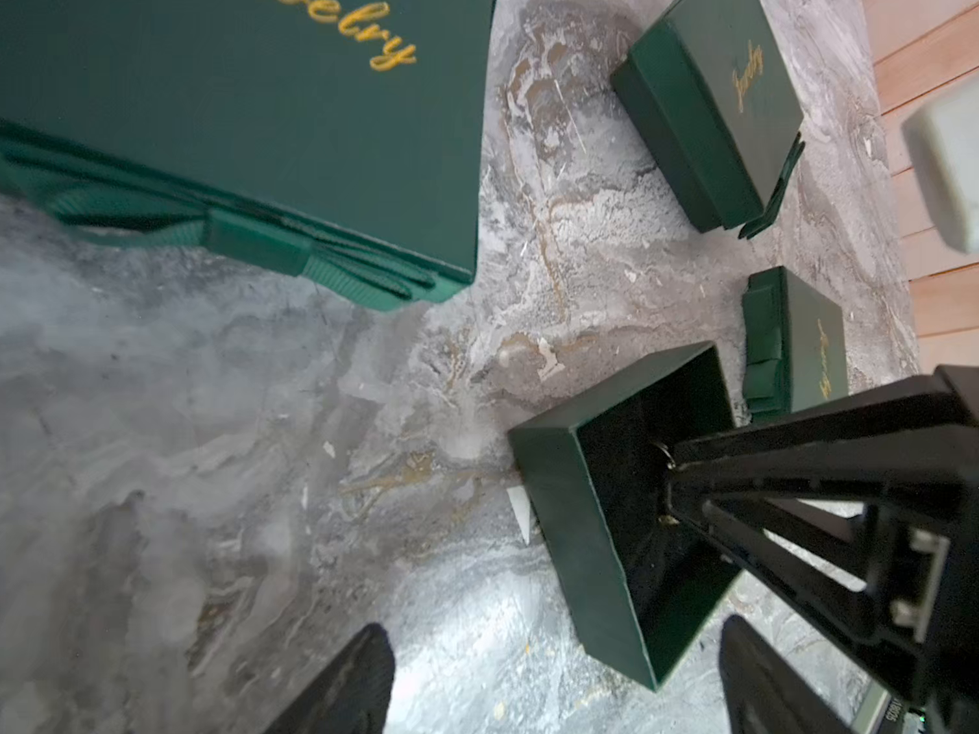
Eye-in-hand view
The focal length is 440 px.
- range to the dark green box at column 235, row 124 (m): 0.073
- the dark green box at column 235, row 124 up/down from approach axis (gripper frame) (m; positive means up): 0.092
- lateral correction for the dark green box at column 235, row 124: left
